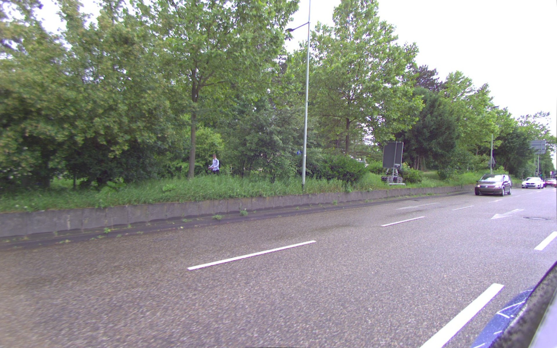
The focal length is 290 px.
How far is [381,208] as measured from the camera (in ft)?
41.6

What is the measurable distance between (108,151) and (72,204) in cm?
173

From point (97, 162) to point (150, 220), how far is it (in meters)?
2.04

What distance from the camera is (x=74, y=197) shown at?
6929 millimetres

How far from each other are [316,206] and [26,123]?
9.43 meters

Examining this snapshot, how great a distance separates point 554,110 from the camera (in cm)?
5406

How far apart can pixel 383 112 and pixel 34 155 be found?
576 inches

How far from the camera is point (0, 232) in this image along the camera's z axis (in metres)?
5.96

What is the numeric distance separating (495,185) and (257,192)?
65.6 ft

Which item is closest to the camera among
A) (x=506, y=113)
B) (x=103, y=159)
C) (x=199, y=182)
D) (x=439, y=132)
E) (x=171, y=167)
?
(x=103, y=159)

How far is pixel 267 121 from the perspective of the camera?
11.8 m

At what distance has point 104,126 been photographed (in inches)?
266

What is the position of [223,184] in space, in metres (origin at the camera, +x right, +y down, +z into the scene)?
(-1.73, 0.45, 9.75)

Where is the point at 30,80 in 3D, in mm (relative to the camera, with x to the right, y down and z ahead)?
(-4858, -1716, 5714)

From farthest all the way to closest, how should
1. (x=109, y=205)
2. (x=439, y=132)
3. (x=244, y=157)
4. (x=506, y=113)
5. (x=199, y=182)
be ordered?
(x=506, y=113) > (x=439, y=132) > (x=244, y=157) > (x=199, y=182) > (x=109, y=205)

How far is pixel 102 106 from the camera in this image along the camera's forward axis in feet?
22.7

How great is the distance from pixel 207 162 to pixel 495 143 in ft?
124

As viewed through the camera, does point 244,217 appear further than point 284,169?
No

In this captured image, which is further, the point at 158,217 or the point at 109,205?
the point at 158,217

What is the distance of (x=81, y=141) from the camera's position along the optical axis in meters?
6.52

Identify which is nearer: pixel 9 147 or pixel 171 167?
pixel 9 147

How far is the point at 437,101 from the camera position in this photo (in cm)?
2268

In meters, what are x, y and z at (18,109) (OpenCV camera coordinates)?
(-5.44, -1.25, 6.11)
